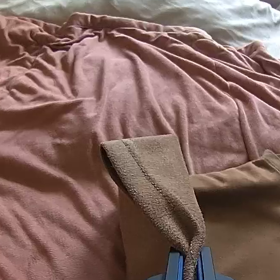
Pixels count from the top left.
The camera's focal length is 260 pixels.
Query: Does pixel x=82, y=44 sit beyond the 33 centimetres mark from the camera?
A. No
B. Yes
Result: B
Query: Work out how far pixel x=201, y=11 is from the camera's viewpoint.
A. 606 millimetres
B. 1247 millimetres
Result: A
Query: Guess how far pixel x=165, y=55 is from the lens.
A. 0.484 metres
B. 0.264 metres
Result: A
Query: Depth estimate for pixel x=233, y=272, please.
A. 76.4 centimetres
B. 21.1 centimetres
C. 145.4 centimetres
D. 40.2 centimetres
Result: B
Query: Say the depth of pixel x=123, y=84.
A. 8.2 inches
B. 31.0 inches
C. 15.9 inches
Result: C
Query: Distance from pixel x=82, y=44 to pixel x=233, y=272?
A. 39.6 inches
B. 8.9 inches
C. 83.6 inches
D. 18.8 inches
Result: D
